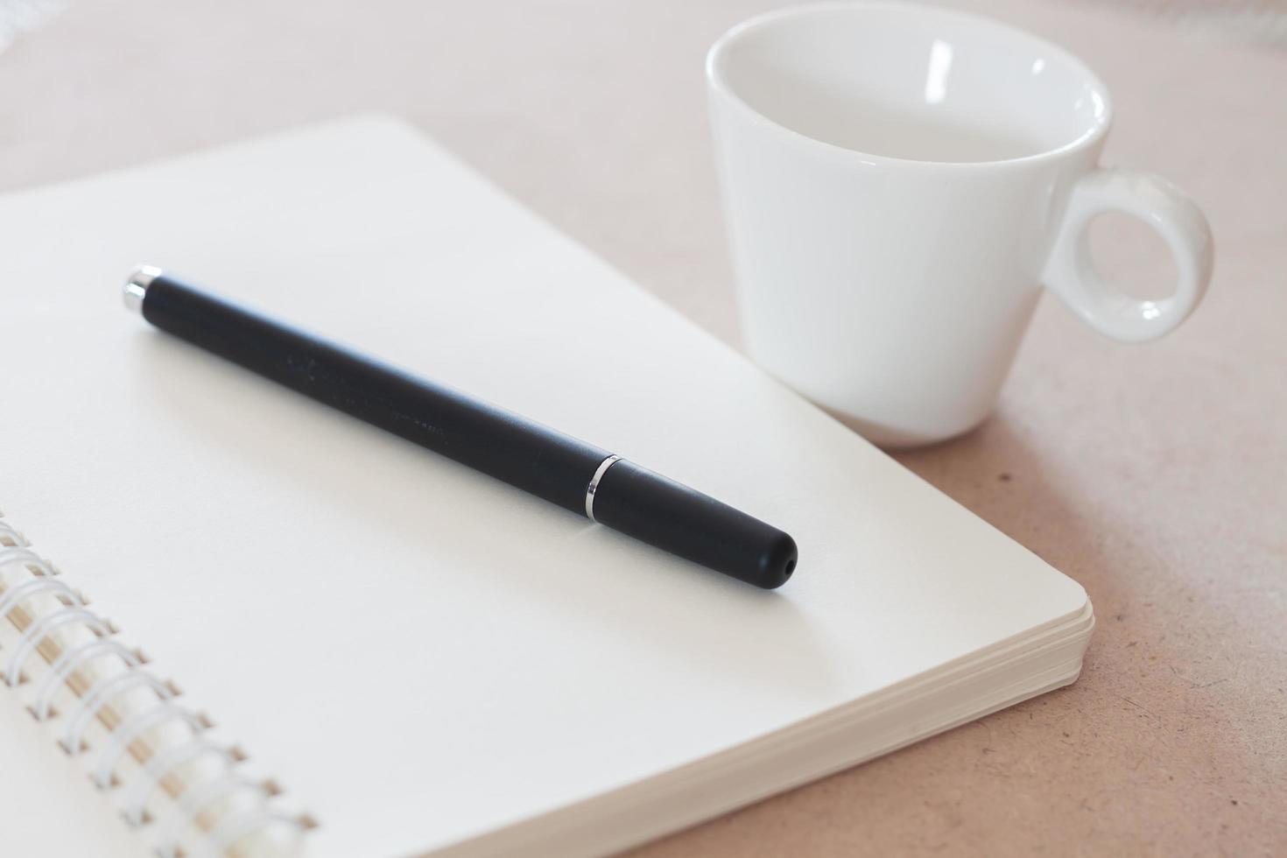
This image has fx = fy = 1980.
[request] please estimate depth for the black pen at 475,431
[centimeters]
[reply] 35.7 centimeters
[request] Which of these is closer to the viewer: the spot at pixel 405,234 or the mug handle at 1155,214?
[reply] the mug handle at 1155,214
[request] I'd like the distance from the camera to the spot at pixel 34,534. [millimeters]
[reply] 345 millimeters
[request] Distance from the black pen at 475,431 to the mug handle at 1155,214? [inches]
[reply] 5.1 inches
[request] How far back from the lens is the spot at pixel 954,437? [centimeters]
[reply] 40.2 centimeters
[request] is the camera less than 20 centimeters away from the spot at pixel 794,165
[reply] no
